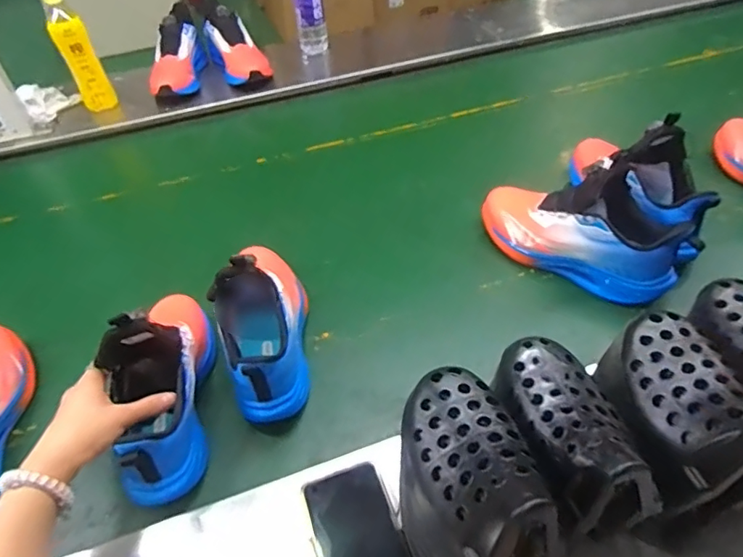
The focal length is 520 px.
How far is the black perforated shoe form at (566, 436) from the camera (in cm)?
39.0
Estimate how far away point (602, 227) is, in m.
0.625
